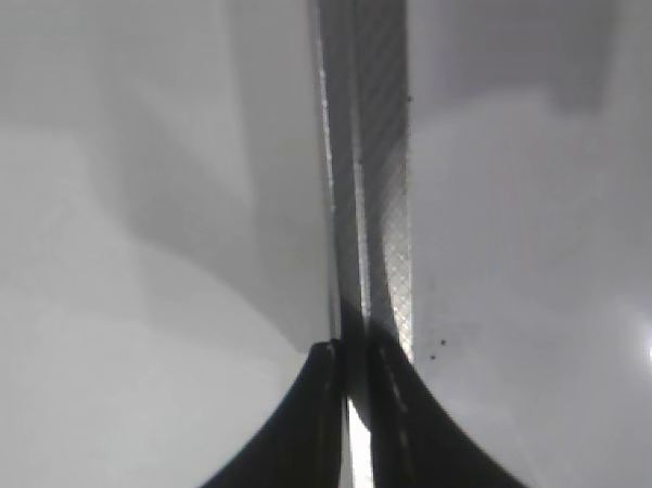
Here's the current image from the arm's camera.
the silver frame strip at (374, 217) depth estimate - 0.108 m
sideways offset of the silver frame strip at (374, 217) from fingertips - 0.003 m right
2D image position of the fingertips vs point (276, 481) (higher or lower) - Higher
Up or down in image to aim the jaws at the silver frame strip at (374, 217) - Up
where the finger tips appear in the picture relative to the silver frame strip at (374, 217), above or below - Below
